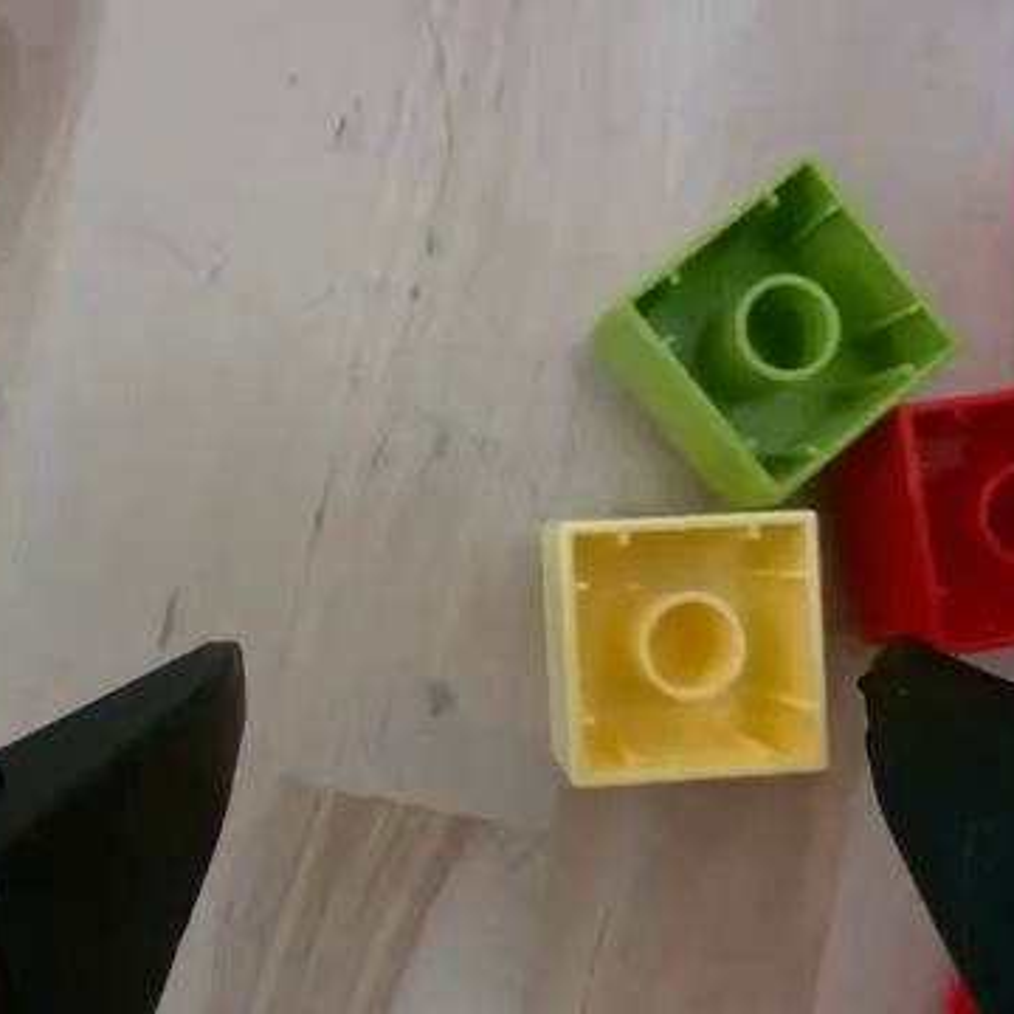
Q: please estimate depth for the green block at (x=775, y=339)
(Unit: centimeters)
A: Around 11.8 centimeters.
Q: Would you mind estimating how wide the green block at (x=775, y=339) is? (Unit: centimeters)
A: I'd put it at 3.4 centimeters.
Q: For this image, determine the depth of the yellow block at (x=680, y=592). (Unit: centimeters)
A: It's roughly 11.2 centimeters from the lens.
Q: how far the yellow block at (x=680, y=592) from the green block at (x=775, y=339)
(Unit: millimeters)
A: Roughly 36 millimeters.
